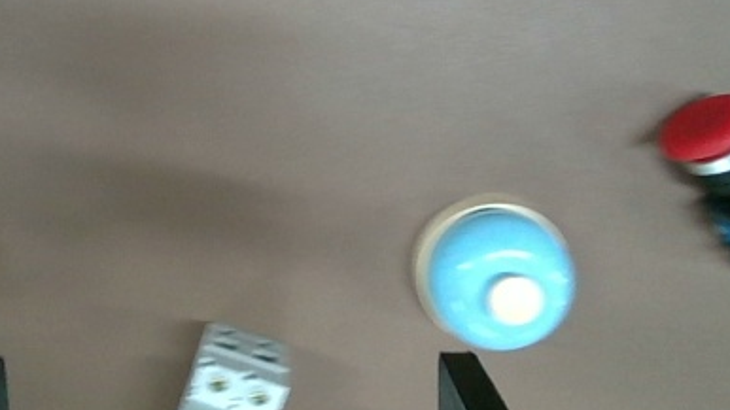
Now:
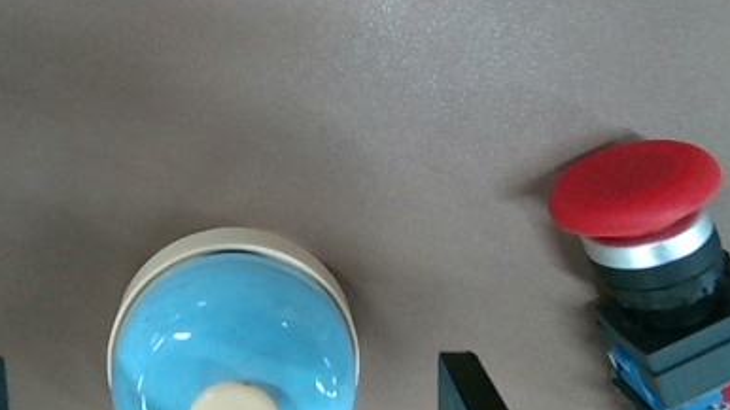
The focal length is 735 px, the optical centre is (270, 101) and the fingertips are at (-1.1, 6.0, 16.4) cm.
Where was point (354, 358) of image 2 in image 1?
[567, 250]
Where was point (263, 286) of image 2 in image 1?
[504, 224]
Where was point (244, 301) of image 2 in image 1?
[496, 235]
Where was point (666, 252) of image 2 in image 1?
out of view
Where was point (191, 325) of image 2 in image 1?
[469, 255]
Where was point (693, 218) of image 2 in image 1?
out of view
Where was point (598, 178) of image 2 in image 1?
[687, 124]
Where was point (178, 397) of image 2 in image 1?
[476, 293]
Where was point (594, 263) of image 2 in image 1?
[694, 175]
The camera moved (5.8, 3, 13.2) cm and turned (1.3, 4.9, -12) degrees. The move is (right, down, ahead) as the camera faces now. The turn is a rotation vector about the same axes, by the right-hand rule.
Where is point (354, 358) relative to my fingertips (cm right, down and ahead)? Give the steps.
In image 1: (567, 250)
Lens distortion: small
Corrected for the turn = (567, 250) rotated by (-1.3, -4.9, 12) degrees = (460, 314)
Shift in x = 460 − 354 = 106 px
Pixels from centre = 460 − 270 = 190 px
Depth = (focal length × move right − pixels from centre × move ahead) / shift = (735 × 5.8 − 190 × 13.2) / 106 = (4263 − 2508) / 106 = 1755 / 106 = 16.6 cm
Right of the camera = (x − centre x) × depth / focal length = (354 − 270) × 16.6 / 735 = 1.9 cm
Down from the camera = (y − centre y) × depth / focal length = (358 − 101) × 16.6 / 735 = 5.8 cm
Offset = (right, down, depth) − fingertips = (1.9, 5.8, 16.6) − (-1.1, 6.0, 16.4) = (3.0, -0.2, 0.2) cm
Is that point where the fingertips would close? maybe
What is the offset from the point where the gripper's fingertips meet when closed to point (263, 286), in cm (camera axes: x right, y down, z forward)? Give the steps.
In image 1: (504, 224)
Lens distortion: small
Corrected for the turn = (504, 224) rotated by (-1.3, -4.9, 12) degrees = (406, 277)
Shift in x = 406 − 263 = 143 px
Pixels from centre = 406 − 270 = 136 px
Depth = (focal length × move right − pixels from centre × move ahead) / shift = (735 × 5.8 − 136 × 13.2) / 143 = (4263 − 1795.2) / 143 = 2467.8 / 143 = 17.3 cm
Right of the camera = (x − centre x) × depth / focal length = (263 − 270) × 17.3 / 735 = -0.2 cm
Down from the camera = (y − centre y) × depth / focal length = (286 − 101) × 17.3 / 735 = 4.4 cm
Offset = (right, down, depth) − fingertips = (-0.2, 4.4, 17.3) − (-1.1, 6.0, 16.4) = (0.9, -1.6, 0.9) cm
Is that point where the fingertips would close? maybe
